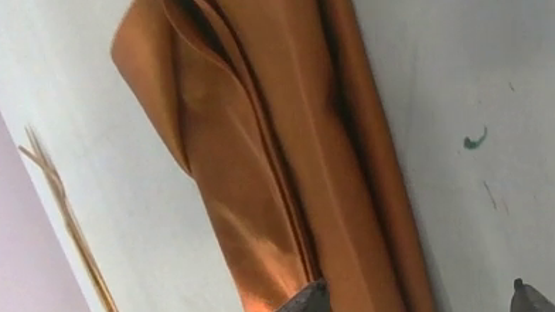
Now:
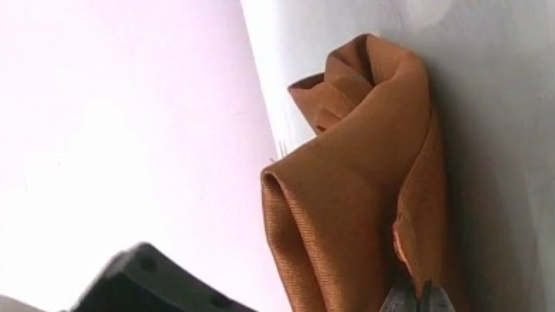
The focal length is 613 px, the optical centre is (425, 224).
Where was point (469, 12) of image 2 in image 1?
out of view
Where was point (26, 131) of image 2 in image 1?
out of view
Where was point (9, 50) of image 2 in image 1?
out of view
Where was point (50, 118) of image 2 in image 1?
out of view
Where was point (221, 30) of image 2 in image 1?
out of view
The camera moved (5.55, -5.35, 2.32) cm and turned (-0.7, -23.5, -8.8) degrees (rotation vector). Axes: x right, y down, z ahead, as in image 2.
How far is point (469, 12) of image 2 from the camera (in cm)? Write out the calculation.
Match in image 1: out of view, so can't triangulate
Estimated depth ≈ 16.5 cm
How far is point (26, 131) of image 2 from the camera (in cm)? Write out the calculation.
Match in image 1: out of view, so can't triangulate
Estimated depth ≈ 82.0 cm
